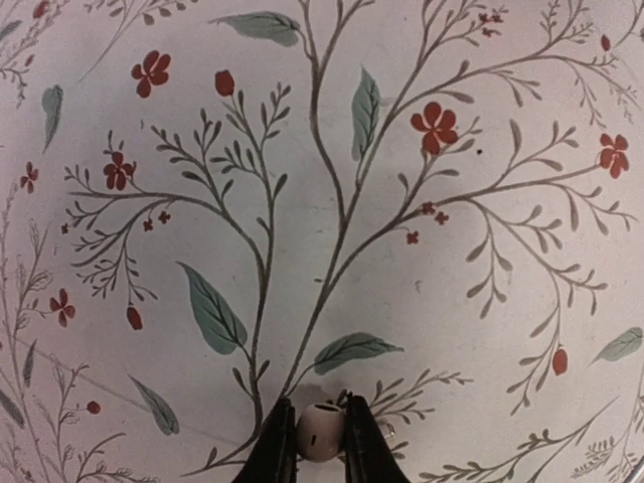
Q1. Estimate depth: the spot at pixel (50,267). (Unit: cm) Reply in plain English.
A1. Close to 10.5 cm.

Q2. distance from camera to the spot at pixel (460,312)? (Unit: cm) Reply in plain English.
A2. It's about 9.7 cm away.

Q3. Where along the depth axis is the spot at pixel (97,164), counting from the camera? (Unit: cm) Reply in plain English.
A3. 10.2 cm.

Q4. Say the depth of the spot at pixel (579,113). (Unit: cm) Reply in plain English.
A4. 9.2 cm, roughly.

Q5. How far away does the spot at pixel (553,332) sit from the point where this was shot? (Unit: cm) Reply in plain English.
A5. I'd estimate 9.5 cm.

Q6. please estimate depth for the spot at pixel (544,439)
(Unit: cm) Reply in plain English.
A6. It's roughly 9.6 cm from the lens.

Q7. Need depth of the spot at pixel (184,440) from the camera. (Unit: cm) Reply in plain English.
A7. Looks like 10.4 cm.

